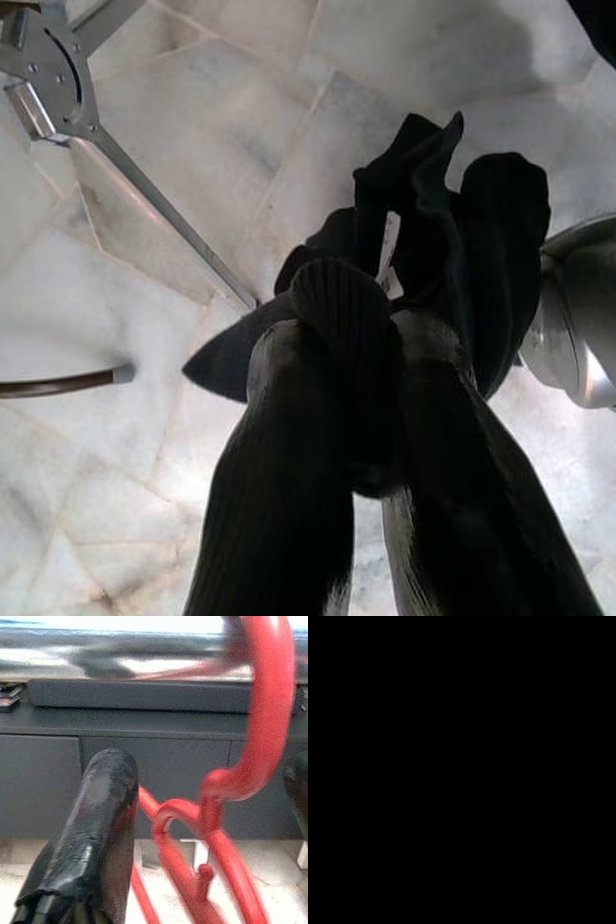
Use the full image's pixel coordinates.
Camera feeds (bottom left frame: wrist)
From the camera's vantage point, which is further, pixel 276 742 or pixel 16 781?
pixel 16 781

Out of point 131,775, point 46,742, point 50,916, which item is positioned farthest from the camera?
point 46,742

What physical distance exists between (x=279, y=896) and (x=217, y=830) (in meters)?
1.08

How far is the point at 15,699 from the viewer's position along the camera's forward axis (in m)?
0.94

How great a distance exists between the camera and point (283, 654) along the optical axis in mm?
65

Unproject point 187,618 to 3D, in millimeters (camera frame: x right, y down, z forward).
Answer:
(9, -40, 84)

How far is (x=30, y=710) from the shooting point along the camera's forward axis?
91.3 cm

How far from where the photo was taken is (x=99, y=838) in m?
0.06

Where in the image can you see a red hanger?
[265, 724]

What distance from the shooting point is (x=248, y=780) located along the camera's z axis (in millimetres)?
78

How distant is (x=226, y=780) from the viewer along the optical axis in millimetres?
85

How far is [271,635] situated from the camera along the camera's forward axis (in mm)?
65

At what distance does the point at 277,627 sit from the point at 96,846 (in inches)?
2.26

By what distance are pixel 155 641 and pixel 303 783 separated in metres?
0.06

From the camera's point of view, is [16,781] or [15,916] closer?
[15,916]

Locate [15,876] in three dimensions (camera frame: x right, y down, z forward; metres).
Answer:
(-0.478, 0.369, 1.114)

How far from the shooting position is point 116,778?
0.259ft
